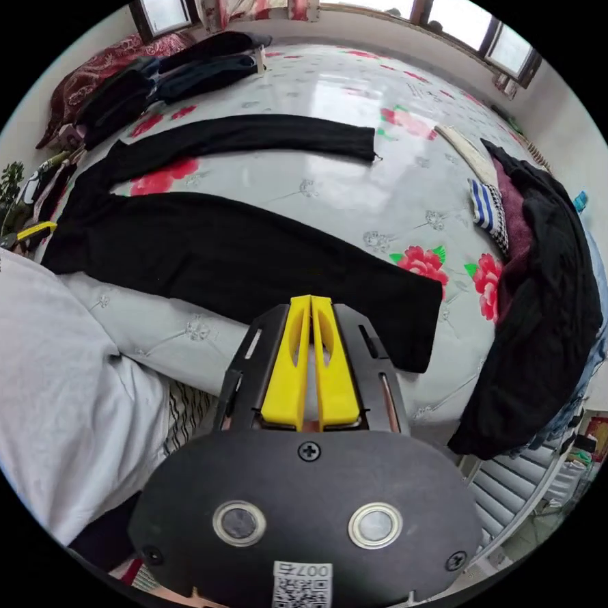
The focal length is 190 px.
* **pixel (345, 196) camera distance:** 24.4 cm.
* **pixel (289, 179) camera distance:** 24.7 cm.
* **3D dist pixel (345, 196) to pixel (289, 179):** 8.6 cm.
* **pixel (223, 234) / pixel (348, 149) distance:** 24.4 cm.
* **camera depth of pixel (369, 295):** 21.2 cm.
* **depth of pixel (277, 139):** 25.4 cm.
